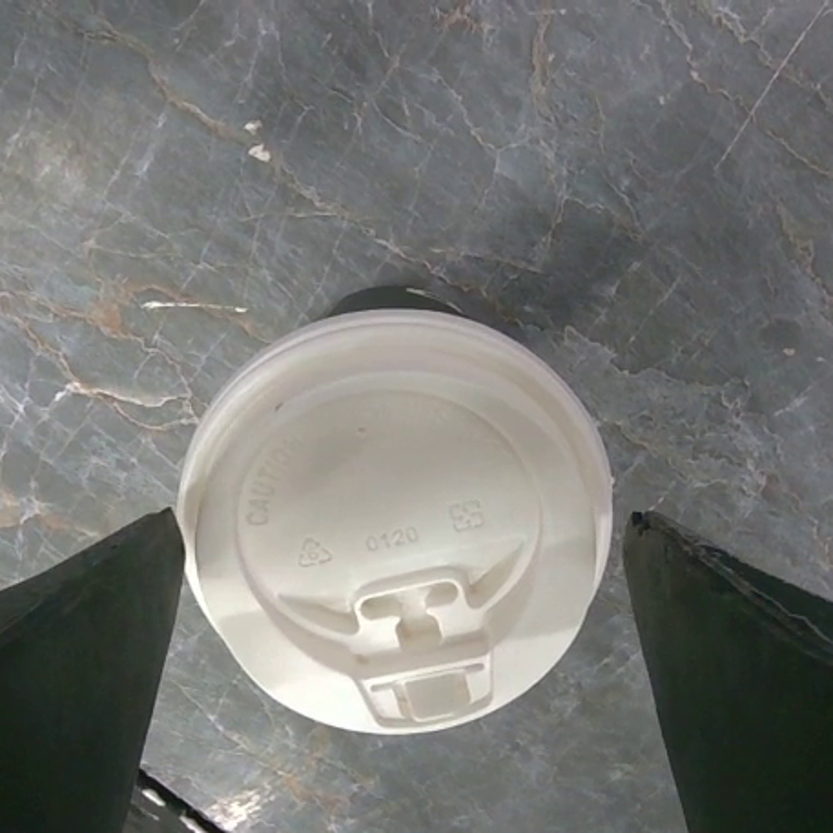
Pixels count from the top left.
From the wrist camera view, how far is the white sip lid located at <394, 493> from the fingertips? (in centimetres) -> 0.8 centimetres
